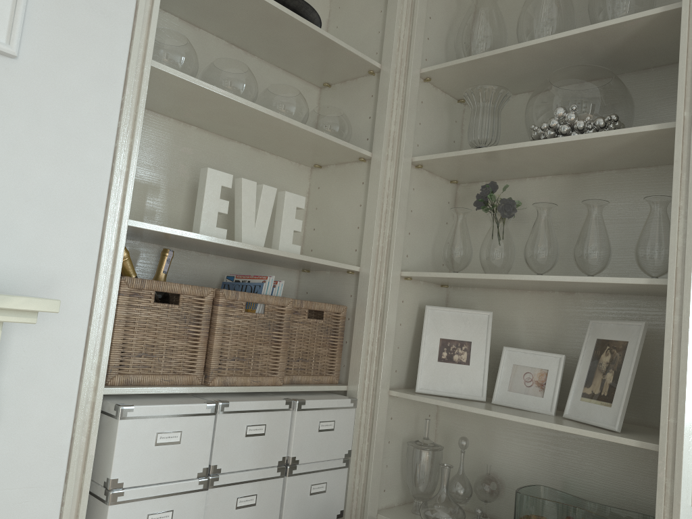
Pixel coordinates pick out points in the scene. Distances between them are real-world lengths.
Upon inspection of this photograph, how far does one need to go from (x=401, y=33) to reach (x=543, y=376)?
1284 mm

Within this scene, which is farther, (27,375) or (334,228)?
(334,228)

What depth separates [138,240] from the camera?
71.9 inches

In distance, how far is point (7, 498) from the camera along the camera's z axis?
1229 millimetres

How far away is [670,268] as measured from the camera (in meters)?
1.45

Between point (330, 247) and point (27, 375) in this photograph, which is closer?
point (27, 375)

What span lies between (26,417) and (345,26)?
1783 millimetres

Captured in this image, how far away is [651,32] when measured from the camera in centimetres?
171

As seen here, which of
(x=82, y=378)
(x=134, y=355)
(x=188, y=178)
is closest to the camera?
(x=82, y=378)

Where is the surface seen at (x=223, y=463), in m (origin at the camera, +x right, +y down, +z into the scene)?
(-0.33, 0.54, 1.59)

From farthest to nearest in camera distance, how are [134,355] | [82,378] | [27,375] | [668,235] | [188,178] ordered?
[188,178] → [668,235] → [134,355] → [82,378] → [27,375]

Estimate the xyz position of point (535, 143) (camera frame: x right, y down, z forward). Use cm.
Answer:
(57, -35, 180)

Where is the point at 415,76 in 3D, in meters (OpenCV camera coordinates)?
(0.25, -0.65, 2.13)

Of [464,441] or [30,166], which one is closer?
[30,166]

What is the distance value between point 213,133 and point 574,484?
164 centimetres

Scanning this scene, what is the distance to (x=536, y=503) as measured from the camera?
1.73m

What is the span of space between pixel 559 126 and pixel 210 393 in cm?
129

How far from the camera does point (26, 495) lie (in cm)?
126

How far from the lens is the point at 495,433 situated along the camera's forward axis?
211cm

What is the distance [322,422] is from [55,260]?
0.92 m

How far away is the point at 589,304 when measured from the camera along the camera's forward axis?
1.95 metres

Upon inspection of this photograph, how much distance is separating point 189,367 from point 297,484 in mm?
485

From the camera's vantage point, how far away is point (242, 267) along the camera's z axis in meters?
2.12
